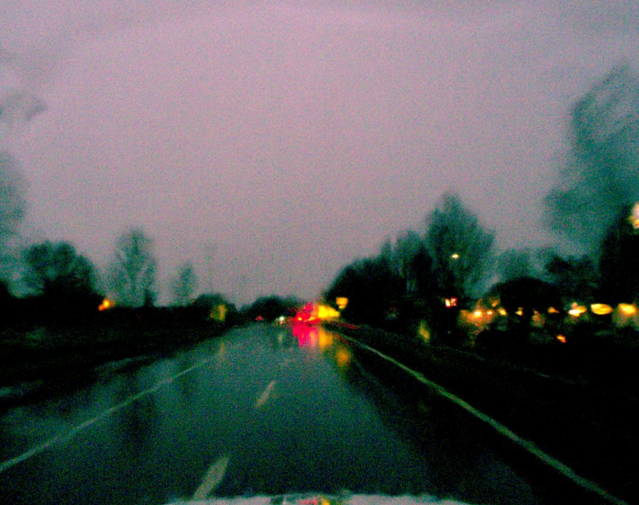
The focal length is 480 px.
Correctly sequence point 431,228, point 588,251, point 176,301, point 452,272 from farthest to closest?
point 176,301 > point 431,228 > point 452,272 > point 588,251

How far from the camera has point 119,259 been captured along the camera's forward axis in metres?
31.1

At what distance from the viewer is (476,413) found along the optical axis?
700 cm

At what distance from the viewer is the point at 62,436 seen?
588 centimetres

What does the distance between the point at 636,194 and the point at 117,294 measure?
2779 cm

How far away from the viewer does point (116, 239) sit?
31018 mm

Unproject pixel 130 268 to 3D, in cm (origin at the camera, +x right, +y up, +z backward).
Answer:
(-1224, -111, -3102)

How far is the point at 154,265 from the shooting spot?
31.9 m

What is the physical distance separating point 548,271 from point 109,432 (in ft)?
31.3

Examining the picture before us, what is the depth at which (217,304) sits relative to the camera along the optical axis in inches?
2787

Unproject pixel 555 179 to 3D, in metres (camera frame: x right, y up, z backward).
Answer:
(5.22, 1.52, -11.19)

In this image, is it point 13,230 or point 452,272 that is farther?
point 452,272

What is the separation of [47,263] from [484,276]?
18.0m

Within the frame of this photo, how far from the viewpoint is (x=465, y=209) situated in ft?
75.8

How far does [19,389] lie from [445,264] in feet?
55.7

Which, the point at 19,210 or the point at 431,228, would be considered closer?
the point at 19,210

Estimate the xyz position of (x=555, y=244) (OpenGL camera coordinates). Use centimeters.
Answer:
(539, 12, -1136)

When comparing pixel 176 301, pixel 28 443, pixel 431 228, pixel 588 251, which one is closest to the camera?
pixel 28 443

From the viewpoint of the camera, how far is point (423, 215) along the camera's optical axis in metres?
23.2

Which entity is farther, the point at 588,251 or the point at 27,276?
the point at 27,276

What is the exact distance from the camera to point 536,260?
11.2 meters

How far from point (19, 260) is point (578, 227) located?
17161mm

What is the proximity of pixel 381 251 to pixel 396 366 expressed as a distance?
2102cm
